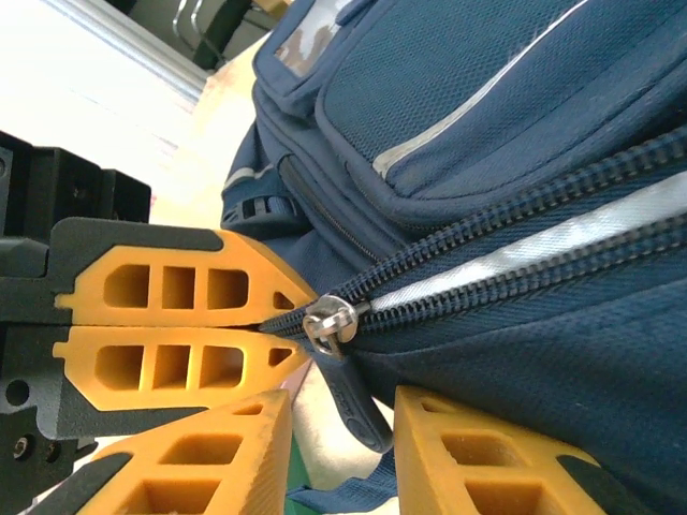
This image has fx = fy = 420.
Relative to the camera, pixel column 275, row 298 sits at a depth of 0.114 meters.
Between pixel column 219, row 135 and pixel column 547, row 196, the more distant from the lens is pixel column 219, row 135.
Pixel column 60, row 202 appears at a camera distance of 0.128 meters.
In this image, the depth of pixel column 604, row 186 is roughly 0.061 meters.
Judging by eye, pixel column 89, row 455 is 0.146 meters from the camera.
